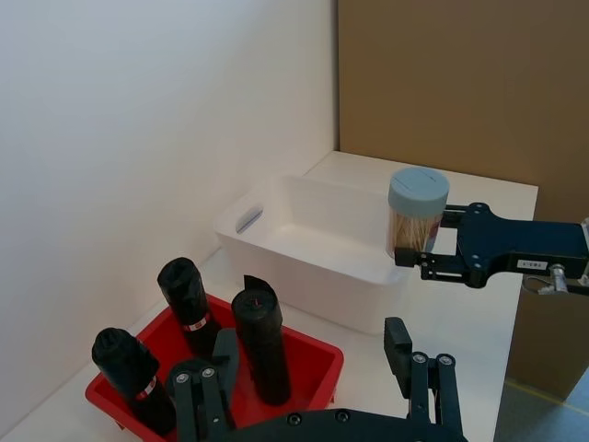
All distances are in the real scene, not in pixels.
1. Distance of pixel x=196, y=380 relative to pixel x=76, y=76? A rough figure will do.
39 centimetres.
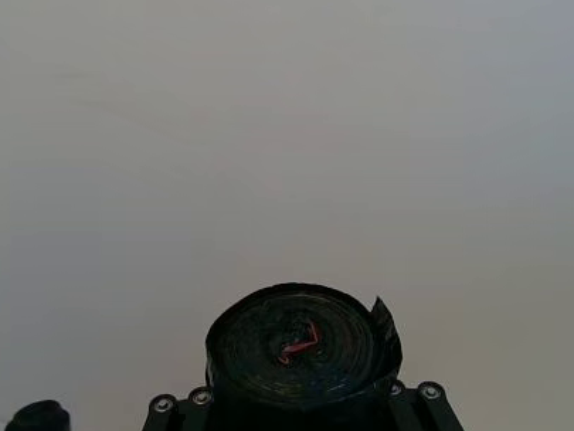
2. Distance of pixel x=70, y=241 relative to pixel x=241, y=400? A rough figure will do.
45 centimetres.
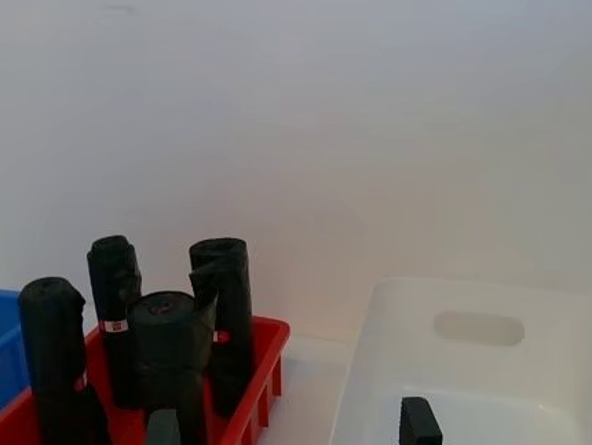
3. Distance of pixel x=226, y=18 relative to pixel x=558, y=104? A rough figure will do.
31 centimetres.
